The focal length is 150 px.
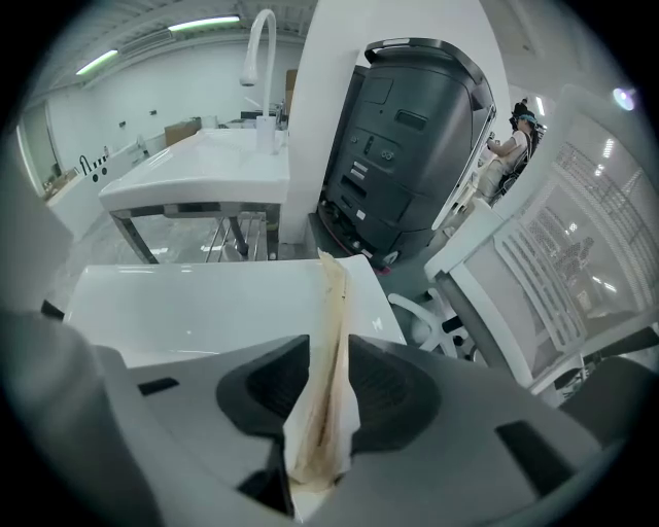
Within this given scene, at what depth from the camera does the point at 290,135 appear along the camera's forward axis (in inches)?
26.16

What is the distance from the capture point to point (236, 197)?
0.25 metres

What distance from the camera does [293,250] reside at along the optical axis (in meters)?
1.16

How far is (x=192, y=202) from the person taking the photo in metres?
0.23

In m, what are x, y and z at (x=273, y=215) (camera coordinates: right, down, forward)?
(-0.120, -0.098, 0.319)

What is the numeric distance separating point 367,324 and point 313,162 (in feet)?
3.00

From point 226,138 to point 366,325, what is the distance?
0.84 metres

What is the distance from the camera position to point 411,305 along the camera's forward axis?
0.62 m

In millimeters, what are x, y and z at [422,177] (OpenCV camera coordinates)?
(349, -309, 485)

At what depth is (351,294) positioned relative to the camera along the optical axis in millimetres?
161

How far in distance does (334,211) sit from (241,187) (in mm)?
693

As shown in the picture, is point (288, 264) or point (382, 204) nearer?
point (288, 264)

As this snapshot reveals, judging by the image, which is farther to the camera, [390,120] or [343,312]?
[390,120]

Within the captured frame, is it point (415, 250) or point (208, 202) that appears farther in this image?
point (415, 250)

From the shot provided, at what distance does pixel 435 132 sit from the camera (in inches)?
14.53

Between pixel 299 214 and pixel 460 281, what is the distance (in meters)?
0.98

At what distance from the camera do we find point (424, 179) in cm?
49.0

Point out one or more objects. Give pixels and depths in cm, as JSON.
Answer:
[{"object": "dark machine", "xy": [412, 143], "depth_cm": 43.3}, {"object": "counter", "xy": [206, 299], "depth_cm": 12.1}]
